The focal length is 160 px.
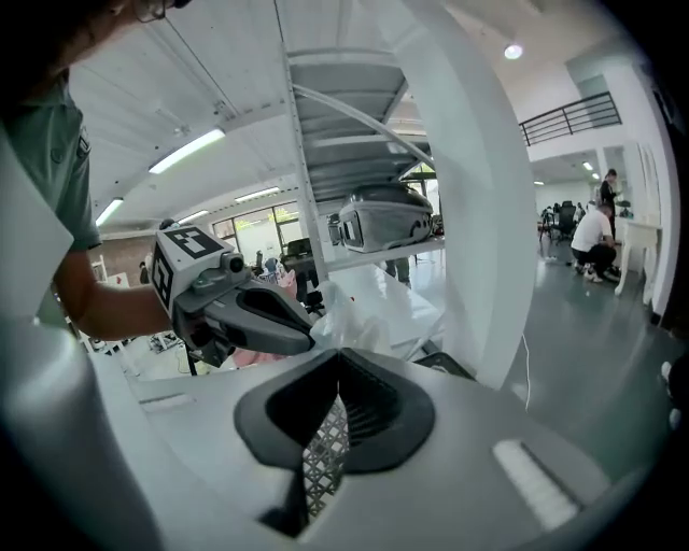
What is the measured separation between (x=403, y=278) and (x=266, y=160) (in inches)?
133.92

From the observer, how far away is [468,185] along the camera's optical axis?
34.6 cm

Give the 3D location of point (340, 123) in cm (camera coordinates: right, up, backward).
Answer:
(-1.2, 99.0, -86.7)

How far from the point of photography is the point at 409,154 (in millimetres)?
640

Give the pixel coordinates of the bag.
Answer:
(342, 326)

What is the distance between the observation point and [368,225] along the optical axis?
56.5cm

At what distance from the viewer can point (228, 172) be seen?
106.19 inches

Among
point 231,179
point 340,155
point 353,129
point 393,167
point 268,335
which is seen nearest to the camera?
point 268,335

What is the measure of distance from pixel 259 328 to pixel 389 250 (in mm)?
510

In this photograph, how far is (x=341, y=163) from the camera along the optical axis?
2.188 ft

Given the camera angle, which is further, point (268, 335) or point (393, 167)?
point (393, 167)

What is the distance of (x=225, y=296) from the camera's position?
155mm

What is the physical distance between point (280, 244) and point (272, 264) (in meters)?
1.09

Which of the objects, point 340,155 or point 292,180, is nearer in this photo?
point 340,155

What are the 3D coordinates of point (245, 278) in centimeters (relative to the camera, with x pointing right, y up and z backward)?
(-12.6, -1.0, -19.4)

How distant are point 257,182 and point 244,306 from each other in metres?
4.34

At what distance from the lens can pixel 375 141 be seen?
1.611ft

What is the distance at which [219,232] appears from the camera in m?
5.24
